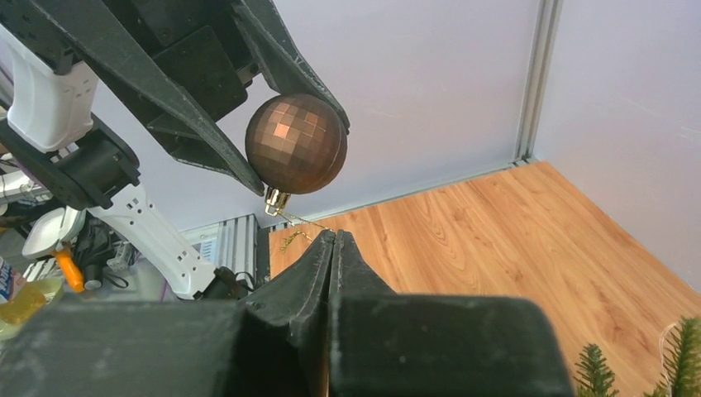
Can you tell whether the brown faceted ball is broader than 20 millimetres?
yes
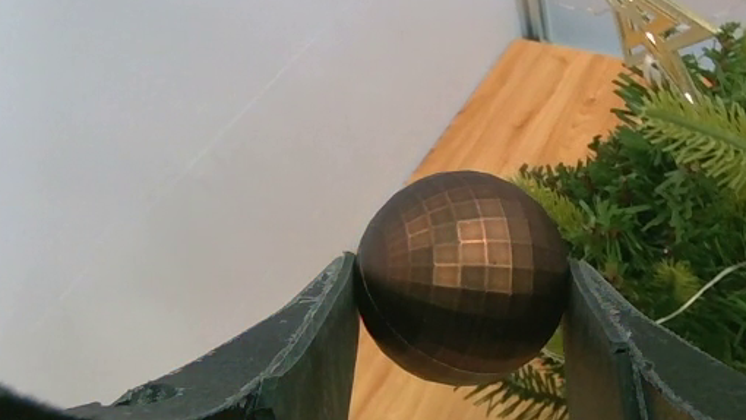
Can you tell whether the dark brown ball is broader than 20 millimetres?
yes
